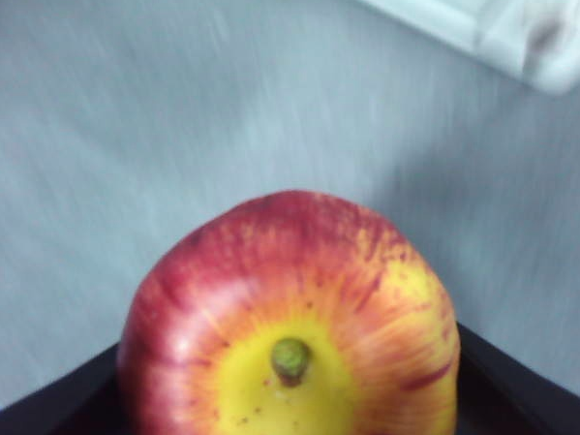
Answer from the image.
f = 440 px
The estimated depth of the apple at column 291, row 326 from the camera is 2.9 in.
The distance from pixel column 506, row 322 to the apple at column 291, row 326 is 9.8 in.
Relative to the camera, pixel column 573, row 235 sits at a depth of 11.2 in.
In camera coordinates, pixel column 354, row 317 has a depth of 2.8 in.
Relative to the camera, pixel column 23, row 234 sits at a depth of 11.4 in.
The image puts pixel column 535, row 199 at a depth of 11.3 in.
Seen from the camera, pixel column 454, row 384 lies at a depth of 3.1 in.
